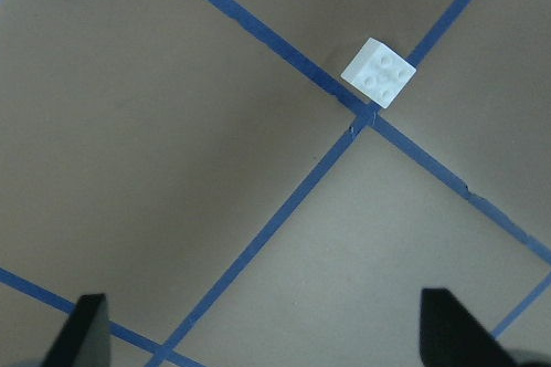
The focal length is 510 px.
What gripper opening do I need for the block at (377, 72)? Reply in plain English.
Answer:
The block at (377, 72): about 3.6 cm.
